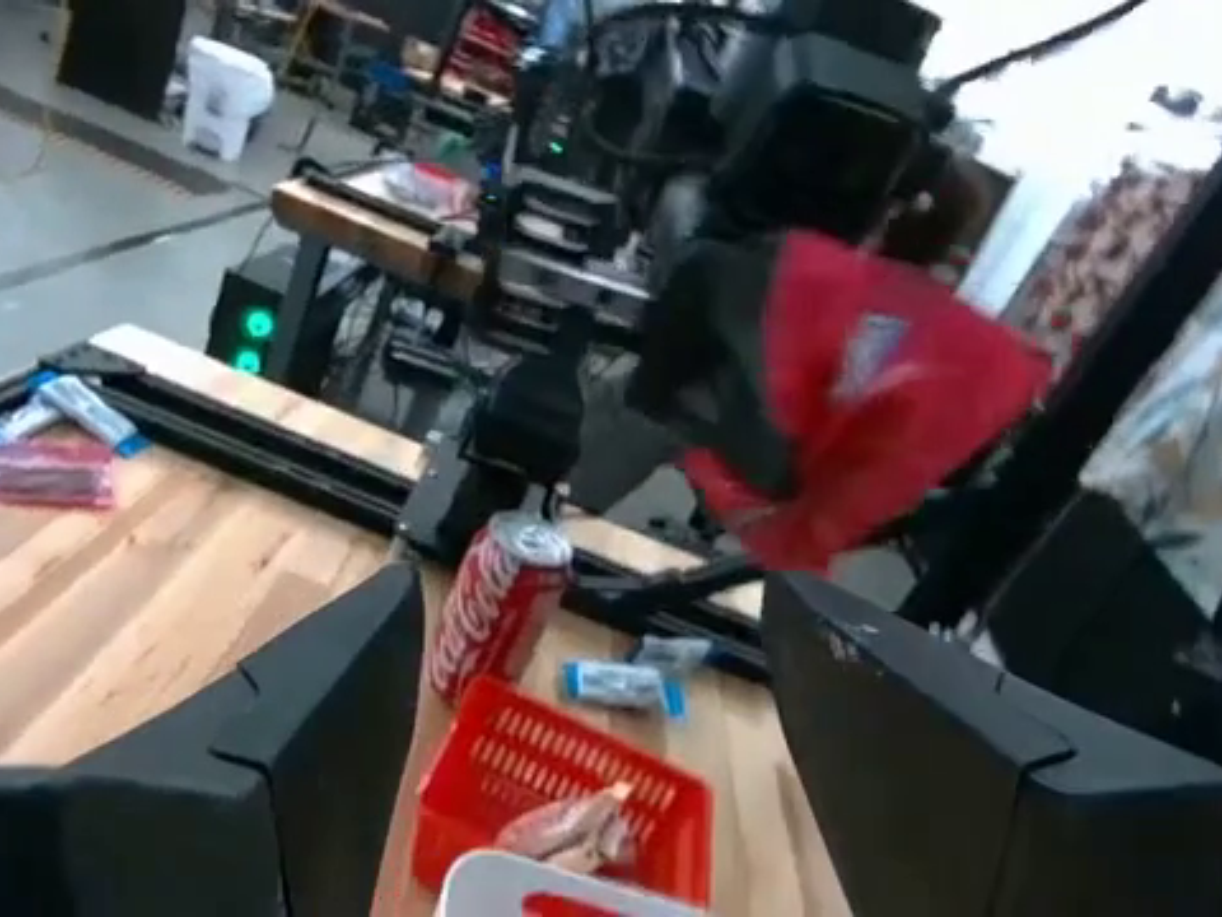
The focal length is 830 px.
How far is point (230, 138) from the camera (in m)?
5.204
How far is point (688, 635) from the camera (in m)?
0.683
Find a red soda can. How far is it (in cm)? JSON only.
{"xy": [507, 589], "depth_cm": 49.0}
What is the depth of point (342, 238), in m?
1.641
